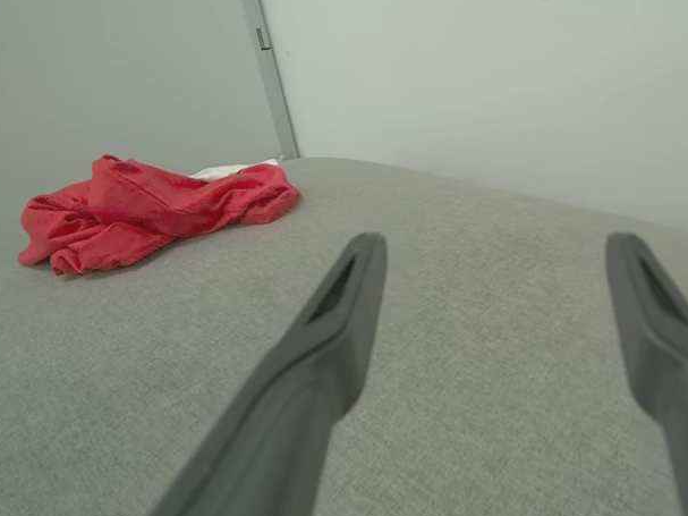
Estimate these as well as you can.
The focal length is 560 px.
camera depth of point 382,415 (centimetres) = 28.5
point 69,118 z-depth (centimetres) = 88.1
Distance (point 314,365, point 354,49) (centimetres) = 85.3
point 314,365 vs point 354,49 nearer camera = point 314,365
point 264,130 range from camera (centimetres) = 106.7
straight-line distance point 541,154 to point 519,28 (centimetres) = 15.9
